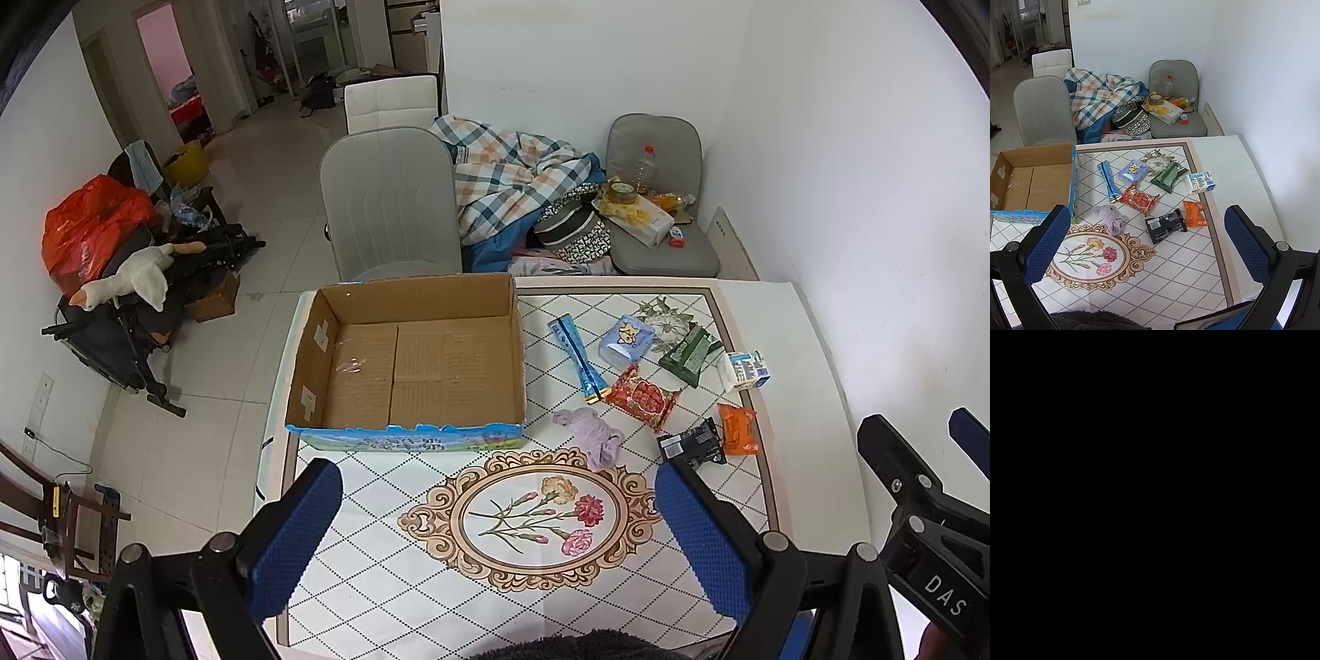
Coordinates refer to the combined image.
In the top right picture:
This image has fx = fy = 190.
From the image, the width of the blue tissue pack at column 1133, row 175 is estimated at 10.6 centimetres.
